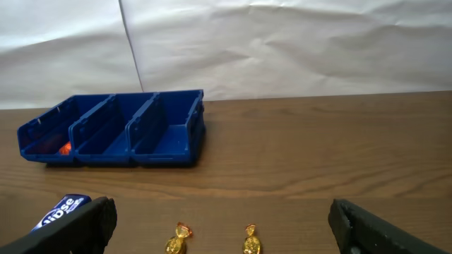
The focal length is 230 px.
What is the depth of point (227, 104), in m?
0.599
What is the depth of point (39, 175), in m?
0.403
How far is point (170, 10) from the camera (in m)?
0.516
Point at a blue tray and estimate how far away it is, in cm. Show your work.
Position in the image: (128, 129)
Edges: (20, 127), (204, 127)
Size in the image = 204 - 20 = 184 px
Real size: about 31.4 cm
Distance = focal length * real size / size in the image = 230 * 31.4 / 184 = 39.2 cm
